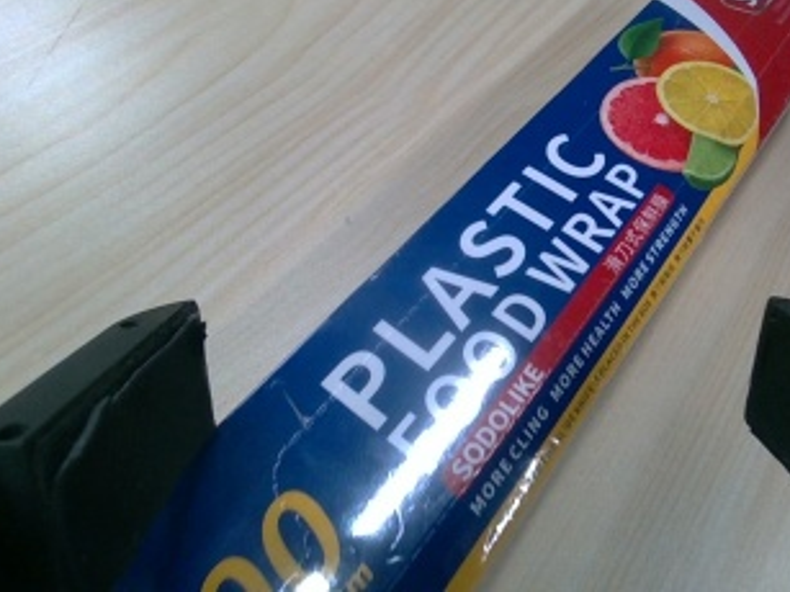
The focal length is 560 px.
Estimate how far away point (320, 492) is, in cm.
9.3
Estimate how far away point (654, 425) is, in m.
0.160
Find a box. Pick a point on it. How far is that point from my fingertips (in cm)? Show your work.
Where the fingertips would meet: at (469, 320), depth ≈ 11.4 cm
Box: at (358, 485), depth ≈ 9.4 cm
Ahead = object depth - fingertip depth = 9.4 - 11.4 = -2.0 cm
Right of the fingertips ≈ -2.0 cm
Down from the fingertips ≈ 2.7 cm
Distance = sqrt(ahead^2 + right^2 + down^2) = sqrt((-2.0)^2 + (-2.0)^2 + 2.7^2) = 3.9 cm
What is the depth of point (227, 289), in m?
0.161
